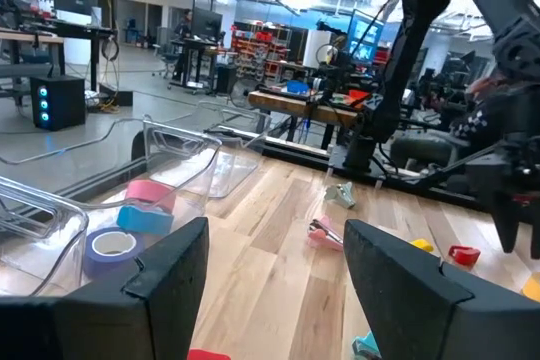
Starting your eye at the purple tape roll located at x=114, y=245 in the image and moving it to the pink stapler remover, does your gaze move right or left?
Right
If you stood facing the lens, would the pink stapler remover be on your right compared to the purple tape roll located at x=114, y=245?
No
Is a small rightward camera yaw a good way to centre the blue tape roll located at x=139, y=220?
No
